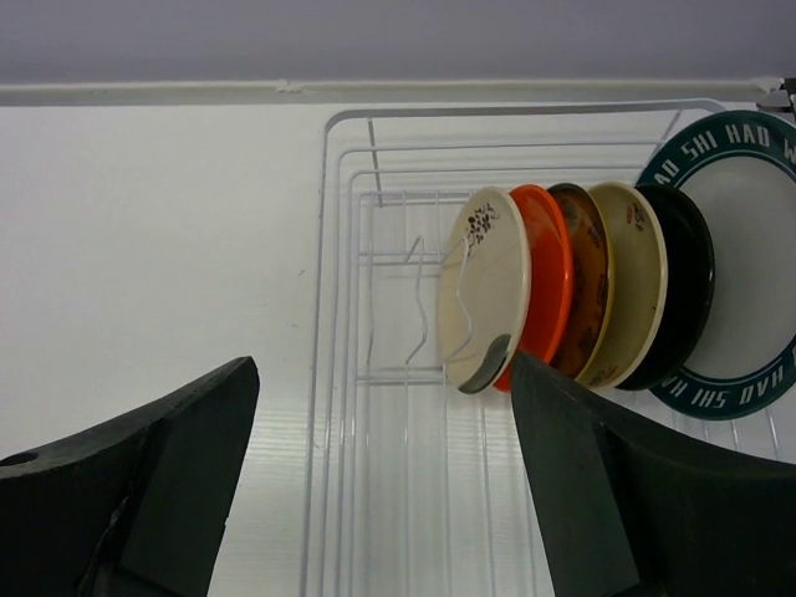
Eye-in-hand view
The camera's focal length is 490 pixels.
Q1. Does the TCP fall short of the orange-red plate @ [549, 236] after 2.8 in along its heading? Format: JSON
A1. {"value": true}

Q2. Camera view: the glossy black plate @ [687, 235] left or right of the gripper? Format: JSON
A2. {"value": "right"}

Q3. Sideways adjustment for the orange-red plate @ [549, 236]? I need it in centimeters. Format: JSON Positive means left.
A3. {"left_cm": -10.1}

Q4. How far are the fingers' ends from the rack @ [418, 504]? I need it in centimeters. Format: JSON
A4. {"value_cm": 27.5}

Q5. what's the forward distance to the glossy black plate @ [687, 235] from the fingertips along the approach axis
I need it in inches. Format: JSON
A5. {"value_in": 5.6}

